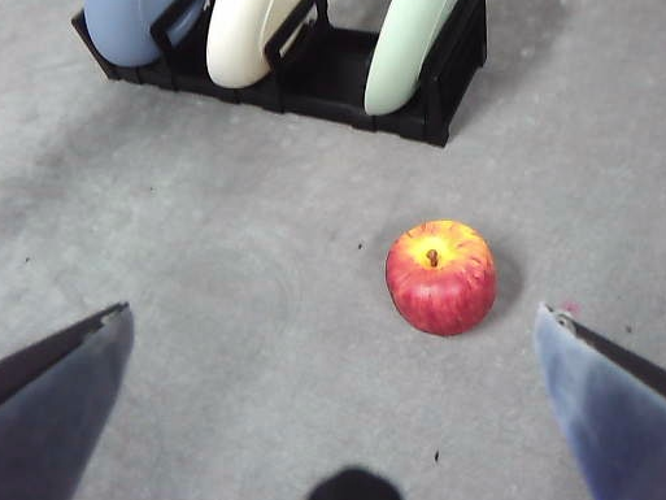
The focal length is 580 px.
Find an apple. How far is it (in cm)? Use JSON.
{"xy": [439, 262], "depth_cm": 37.1}
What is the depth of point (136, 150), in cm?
58.1
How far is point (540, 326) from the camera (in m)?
0.14
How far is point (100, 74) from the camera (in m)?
0.67
